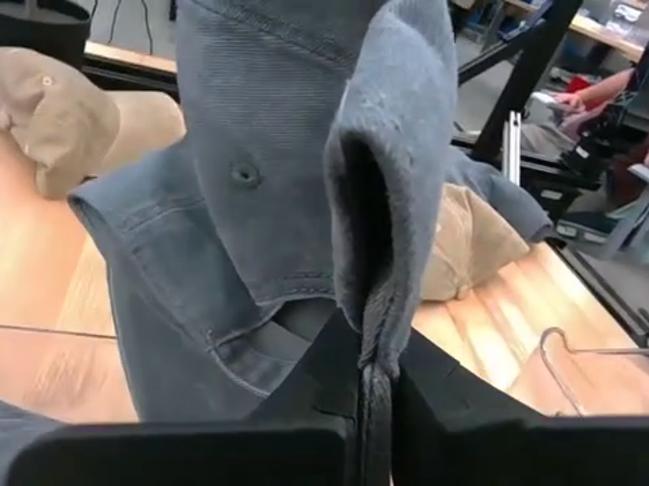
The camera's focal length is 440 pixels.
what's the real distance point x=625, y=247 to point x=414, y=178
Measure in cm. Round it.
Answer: 195 centimetres.
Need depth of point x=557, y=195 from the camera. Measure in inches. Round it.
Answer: 34 inches.
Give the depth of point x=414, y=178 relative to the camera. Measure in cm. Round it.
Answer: 8 centimetres.
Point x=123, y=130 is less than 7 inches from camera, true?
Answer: No.
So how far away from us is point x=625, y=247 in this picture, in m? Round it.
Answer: 1.67 metres.
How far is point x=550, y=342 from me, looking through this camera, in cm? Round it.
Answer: 44 centimetres.
